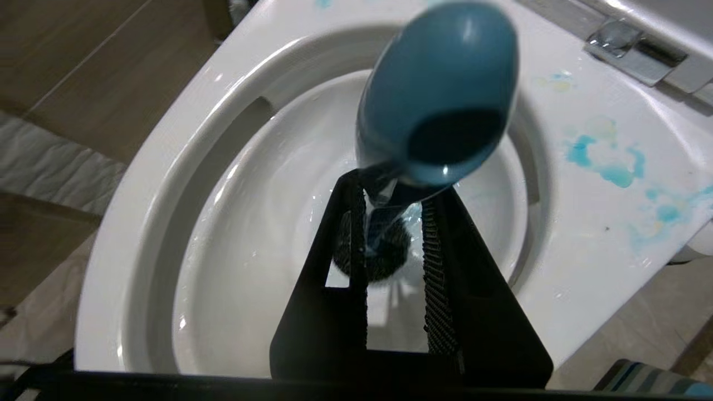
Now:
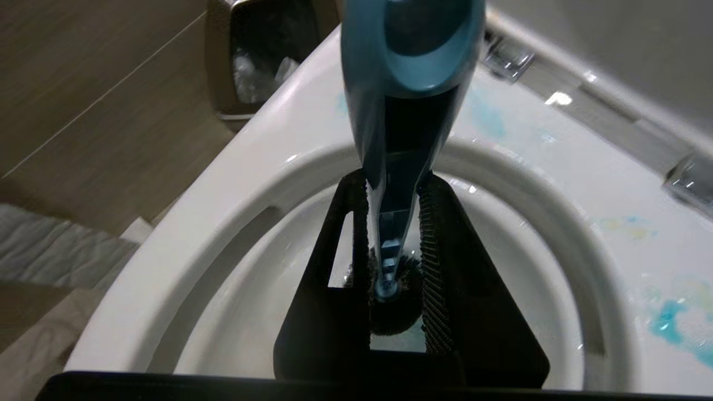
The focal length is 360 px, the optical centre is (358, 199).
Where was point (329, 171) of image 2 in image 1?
[312, 66]
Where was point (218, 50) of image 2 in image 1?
out of view
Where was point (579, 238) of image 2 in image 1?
[517, 98]
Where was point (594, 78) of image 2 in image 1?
out of view
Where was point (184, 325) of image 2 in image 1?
[196, 200]
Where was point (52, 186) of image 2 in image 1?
[72, 123]
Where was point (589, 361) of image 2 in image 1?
[531, 210]
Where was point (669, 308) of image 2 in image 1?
[582, 141]
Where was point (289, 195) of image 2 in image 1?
[279, 89]
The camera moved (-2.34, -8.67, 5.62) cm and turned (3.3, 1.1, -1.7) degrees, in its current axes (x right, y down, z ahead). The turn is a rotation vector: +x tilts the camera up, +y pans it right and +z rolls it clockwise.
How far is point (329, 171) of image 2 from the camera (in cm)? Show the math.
In image 1: (312, 66)
Lens distortion: small
Without the rotation = (312, 66) rotated by (-3.3, -1.1, 1.7) degrees = (310, 87)
Disparity in y = 87 - 171 = -84 px
Pixels from centre = 87 - 199 = -112 px
Depth = (focal length * move down - pixels from centre * move ahead) / disparity = (360 * (-8.67) - (-112) * 5.62) / (-84) = (-3121.2 - (-629.44)) / (-84) = -2491.76 / (-84) = 29.7 cm
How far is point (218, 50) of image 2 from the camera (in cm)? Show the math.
In image 1: out of view, so can't triangulate
Estimated depth ~ 46.4 cm
